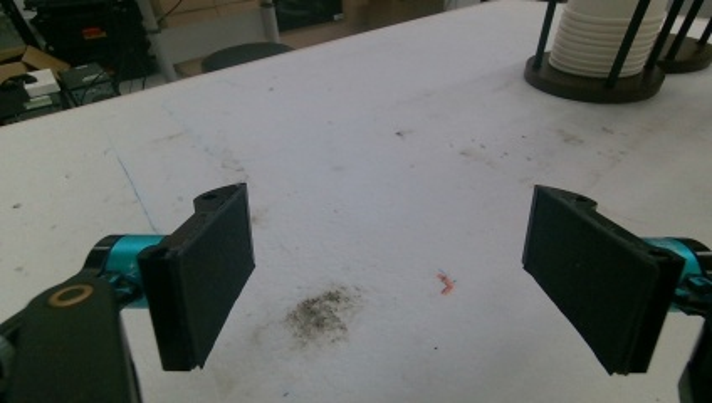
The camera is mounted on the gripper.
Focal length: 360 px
How much distance separates the camera from the spot at <269, 36>? Roughly is fine. Say it as you would aloud.

one thousand seven hundred sixty-eight millimetres

Estimate the distance that separates the spot at <281, 287> and the spot at <638, 188>. Roughly is fine. Say it as you would aloud.

one hundred ninety-seven millimetres

Depth comparison between the spot at <281, 287> and the spot at <662, 200>: which is farther?

the spot at <662, 200>

Tell me how far into the scene the spot at <649, 172> sits, measured from the camera. Roughly is fine. Say it as you would aloud.

two hundred ten millimetres

What's the distance to the spot at <638, 188> from the camera position? Roughly is fine. Say it as you would aloud.

one hundred ninety-eight millimetres

What distance separates the spot at <370, 178> from the camera? Roughly is fine. Say it as you would aloud.

two hundred twenty millimetres

Along the viewing direction, how far away is the spot at <328, 251>? Roughly is fine. Say it as you would aloud.

one hundred seventy-three millimetres

